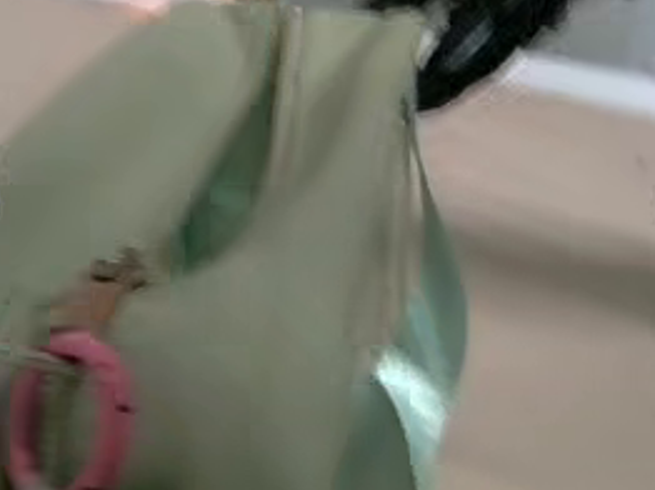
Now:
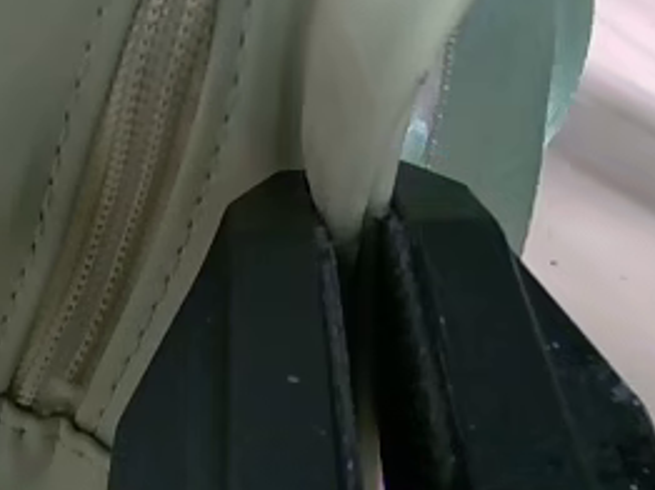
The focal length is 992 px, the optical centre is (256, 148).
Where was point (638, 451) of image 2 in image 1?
on the gripper
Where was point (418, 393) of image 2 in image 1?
on the gripper
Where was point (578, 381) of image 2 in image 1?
on the gripper
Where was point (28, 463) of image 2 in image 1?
out of view
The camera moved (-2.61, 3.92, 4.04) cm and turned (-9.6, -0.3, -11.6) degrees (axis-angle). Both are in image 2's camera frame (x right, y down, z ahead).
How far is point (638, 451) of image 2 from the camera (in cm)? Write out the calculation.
Same point in image 1: it moves with the camera, so can't triangulate
Depth ≈ 6.2 cm
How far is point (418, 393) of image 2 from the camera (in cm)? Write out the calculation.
Same point in image 1: it moves with the camera, so can't triangulate
Depth ≈ 6.6 cm
